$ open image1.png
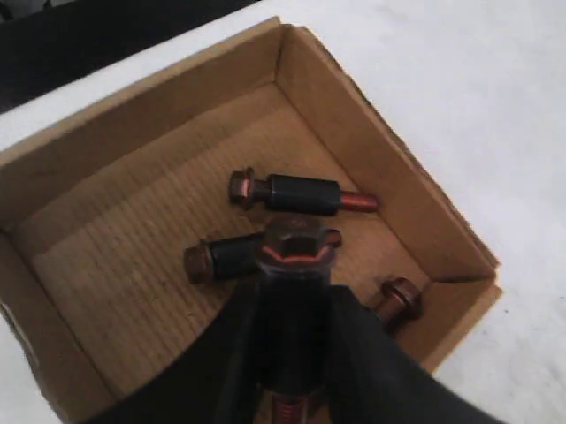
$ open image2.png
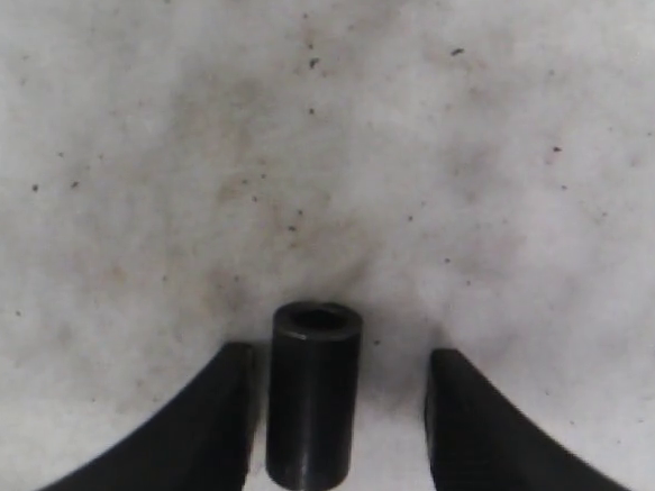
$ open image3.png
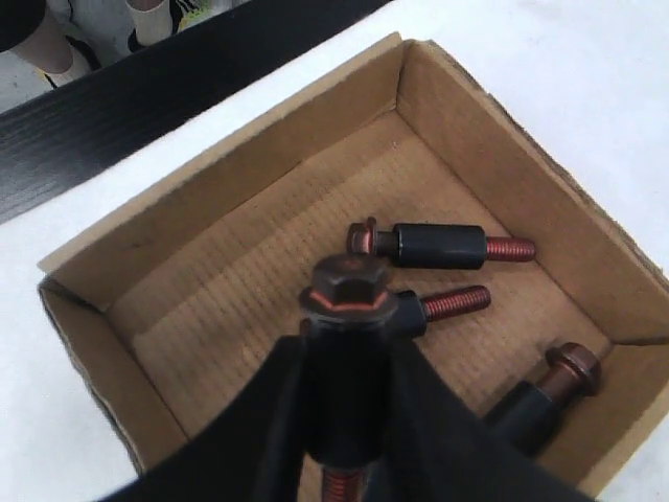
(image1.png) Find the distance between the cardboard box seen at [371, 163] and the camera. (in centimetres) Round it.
Approx. 21 cm.
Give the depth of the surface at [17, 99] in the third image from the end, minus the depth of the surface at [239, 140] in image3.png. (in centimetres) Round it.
3 cm.
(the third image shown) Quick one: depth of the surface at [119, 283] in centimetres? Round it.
Approx. 19 cm.
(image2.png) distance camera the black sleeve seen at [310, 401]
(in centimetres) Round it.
Approx. 10 cm.
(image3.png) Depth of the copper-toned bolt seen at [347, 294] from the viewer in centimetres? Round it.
Approx. 10 cm.
